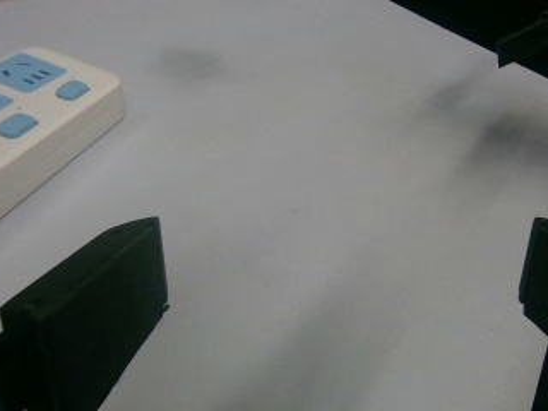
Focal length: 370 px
Prompt: is the point at 220,353 more distant from the lens than the point at 95,158
Answer yes or no.
Response: No.

Prompt: What is the distance between the camera and the point at 9,77? (Unit: centimetres)
Response: 24.0 centimeters.

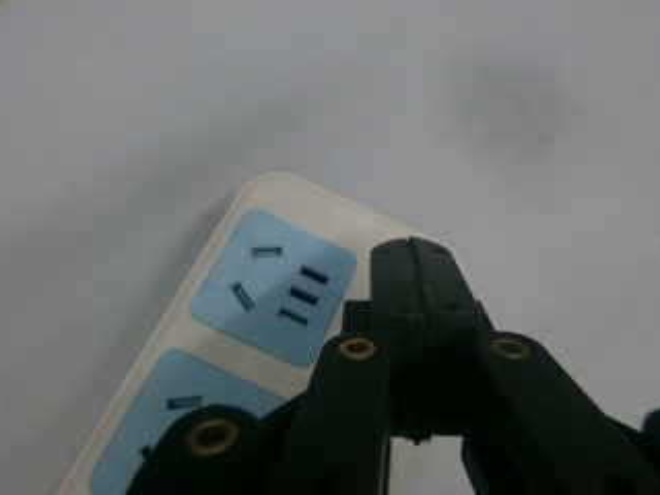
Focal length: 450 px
Prompt: is the point at 516,60 more distant from the lens than the point at 56,458
Answer yes or no.
Response: Yes.

Prompt: What is the distance between the camera and the point at 229,328? (Unit: centimetres)
Response: 11.5 centimeters.

